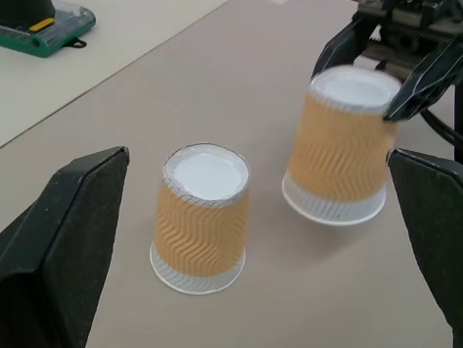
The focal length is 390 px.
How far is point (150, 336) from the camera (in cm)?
23.3
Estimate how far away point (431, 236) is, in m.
0.08
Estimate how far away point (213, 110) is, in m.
0.42
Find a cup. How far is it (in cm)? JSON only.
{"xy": [337, 174], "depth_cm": 25.8}
